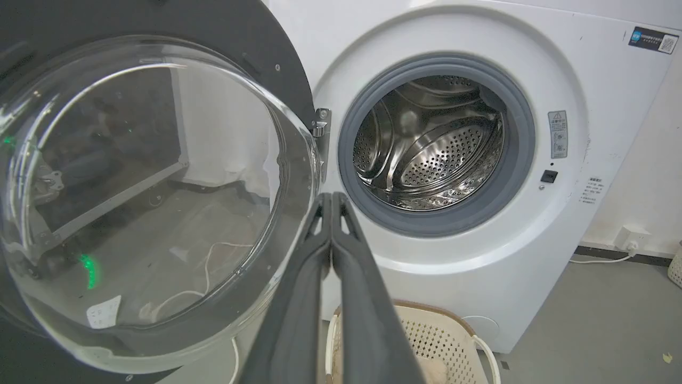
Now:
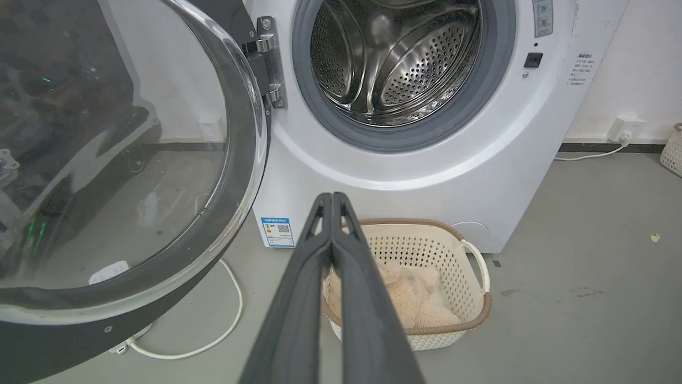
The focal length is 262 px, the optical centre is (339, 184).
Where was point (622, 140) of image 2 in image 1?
[629, 250]
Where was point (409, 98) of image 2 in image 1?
[427, 183]
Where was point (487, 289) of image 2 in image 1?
out of view
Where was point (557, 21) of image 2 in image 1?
[571, 148]
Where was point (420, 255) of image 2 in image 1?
[427, 344]
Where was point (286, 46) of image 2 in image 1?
[335, 133]
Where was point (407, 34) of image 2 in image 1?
[432, 130]
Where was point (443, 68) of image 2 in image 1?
[461, 161]
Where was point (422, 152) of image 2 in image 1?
[441, 240]
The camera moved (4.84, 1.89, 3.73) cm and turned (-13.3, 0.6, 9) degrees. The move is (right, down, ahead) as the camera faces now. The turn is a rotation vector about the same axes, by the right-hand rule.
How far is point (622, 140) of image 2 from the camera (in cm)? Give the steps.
Match in image 1: (629, 250)
Lens distortion: too large to triangulate
Depth ≈ 97.7 cm
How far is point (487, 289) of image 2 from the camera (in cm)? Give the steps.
Match in image 1: out of view, so can't triangulate
Depth ≈ 44.1 cm
